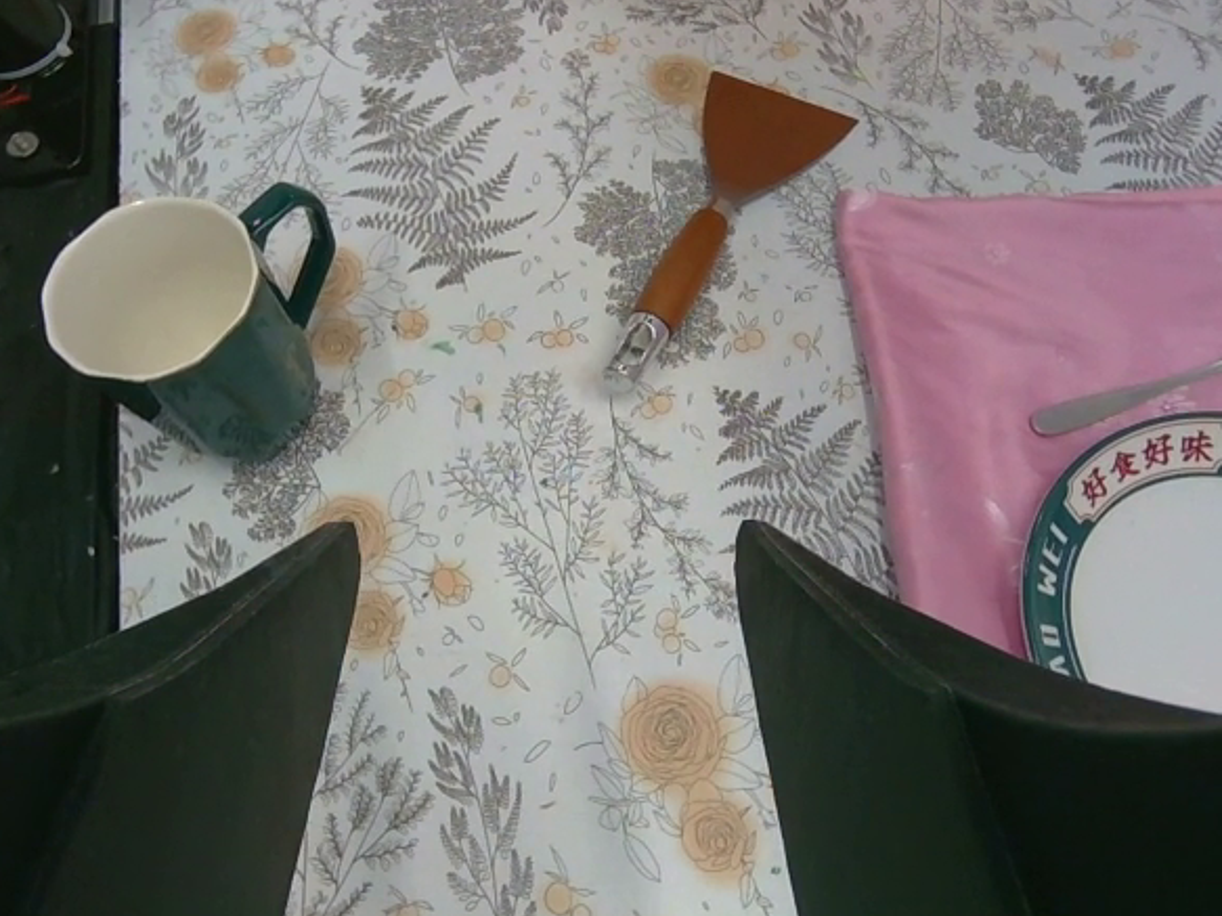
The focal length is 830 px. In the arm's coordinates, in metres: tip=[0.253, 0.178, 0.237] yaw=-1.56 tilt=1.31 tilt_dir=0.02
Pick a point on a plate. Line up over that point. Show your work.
Plate: at (1122, 573)
Spot straight below the gripper: (567, 702)
Gap right in the picture ≈ 0.241 m
Gap up in the picture ≈ 0.049 m
Picture right, in the arm's axes = (cos(yaw), sin(yaw)) = (cos(-1.56), sin(-1.56)) = (0.011, -1.000)
Picture up, in the arm's axes = (-sin(yaw), cos(yaw)) = (1.000, 0.011)
Move = gap right × picture right + gap up × picture up = 0.241 × (0.011, -1.000) + 0.049 × (1.000, 0.011) = (0.052, -0.240) m
Goal = tip + move = (0.253, 0.178) + (0.052, -0.240) = (0.305, -0.062) m
Length of the move = √(0.052² + (-0.240)²) = 0.246 m
Lined up before moving (within 0.02 m)? 0.246 ≥ 0.02, so no
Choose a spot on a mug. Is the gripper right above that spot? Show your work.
Mug: at (166, 307)
Spot straight below the gripper: (567, 702)
Gap right in the picture ≈ -0.157 m
Gap up in the picture ≈ 0.140 m
Picture right, in the arm's axes = (cos(yaw), sin(yaw)) = (cos(-1.56), sin(-1.56)) = (0.011, -1.000)
Picture up, in the arm's axes = (-sin(yaw), cos(yaw)) = (1.000, 0.011)
Move = gap right × picture right + gap up × picture up = -0.157 × (0.011, -1.000) + 0.140 × (1.000, 0.011) = (0.138, 0.159) m
Goal = tip + move = (0.253, 0.178) + (0.138, 0.159) = (0.391, 0.337) m
Length of the move = √(0.138² + 0.159²) = 0.211 m
Lined up (within 0.02 m)? 0.211 ≥ 0.02, so no
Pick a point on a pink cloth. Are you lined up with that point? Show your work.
Pink cloth: at (1000, 307)
Spot straight below the gripper: (567, 702)
Gap right in the picture ≈ 0.219 m
Gap up in the picture ≈ 0.186 m
Picture right, in the arm's axes = (cos(yaw), sin(yaw)) = (cos(-1.56), sin(-1.56)) = (0.011, -1.000)
Picture up, in the arm's axes = (-sin(yaw), cos(yaw)) = (1.000, 0.011)
Move = gap right × picture right + gap up × picture up = 0.219 × (0.011, -1.000) + 0.186 × (1.000, 0.011) = (0.188, -0.217) m
Goal = tip + move = (0.253, 0.178) + (0.188, -0.217) = (0.441, -0.039) m
Length of the move = √(0.188² + (-0.217)²) = 0.287 m
Lined up (within 0.02 m)? 0.287 ≥ 0.02, so no
